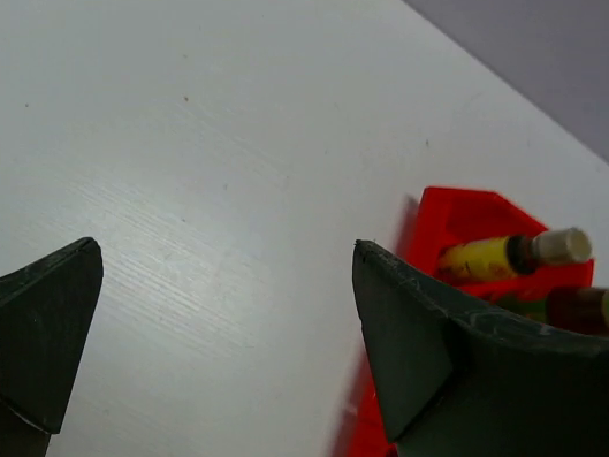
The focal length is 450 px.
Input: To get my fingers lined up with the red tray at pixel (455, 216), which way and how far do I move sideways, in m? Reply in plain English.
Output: The TCP must translate sideways to align with the red tray at pixel (455, 216), by 0.231 meters to the right.
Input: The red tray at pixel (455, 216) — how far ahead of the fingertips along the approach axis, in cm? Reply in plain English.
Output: In the pointing direction, the distance still to close between the jaws and the red tray at pixel (455, 216) is 20.8 centimeters.
